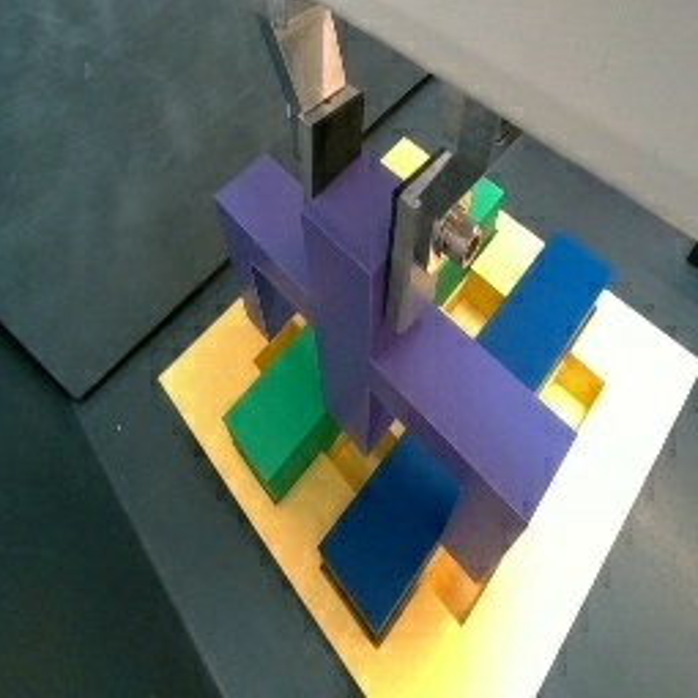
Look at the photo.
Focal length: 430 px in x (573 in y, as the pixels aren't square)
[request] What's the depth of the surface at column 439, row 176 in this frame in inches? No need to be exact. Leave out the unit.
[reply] 4
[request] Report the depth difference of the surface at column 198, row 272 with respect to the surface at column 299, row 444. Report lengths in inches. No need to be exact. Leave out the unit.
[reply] 6
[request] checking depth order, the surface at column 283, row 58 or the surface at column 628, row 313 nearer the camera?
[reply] surface at column 283, row 58
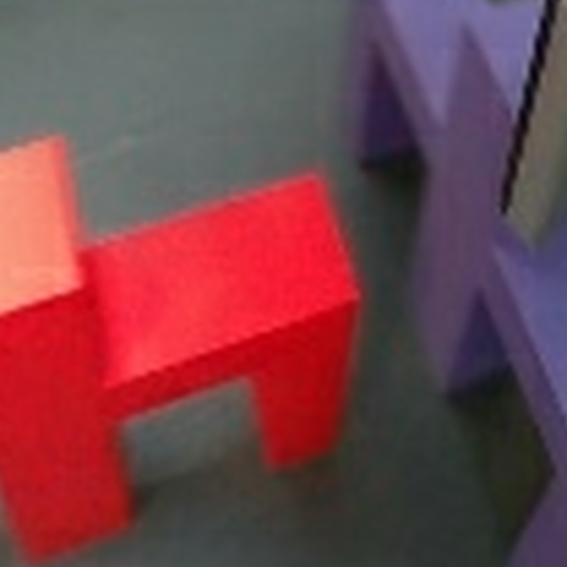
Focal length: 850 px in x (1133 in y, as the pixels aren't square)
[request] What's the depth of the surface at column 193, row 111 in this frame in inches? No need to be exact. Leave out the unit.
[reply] 12
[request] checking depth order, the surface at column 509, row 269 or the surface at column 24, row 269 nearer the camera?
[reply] surface at column 24, row 269
